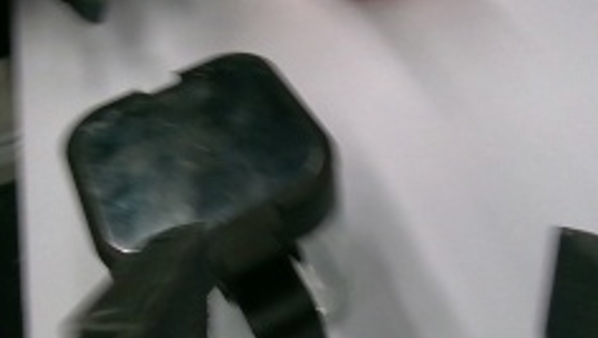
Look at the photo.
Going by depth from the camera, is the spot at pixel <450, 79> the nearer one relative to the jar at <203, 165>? No
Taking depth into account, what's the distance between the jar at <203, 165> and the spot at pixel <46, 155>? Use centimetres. ~18.2 centimeters
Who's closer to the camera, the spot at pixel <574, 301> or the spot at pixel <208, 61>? The spot at pixel <574, 301>
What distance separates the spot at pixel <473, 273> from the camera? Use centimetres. ~22.3 centimeters
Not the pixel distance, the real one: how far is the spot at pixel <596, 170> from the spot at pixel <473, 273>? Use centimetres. ~8.1 centimeters
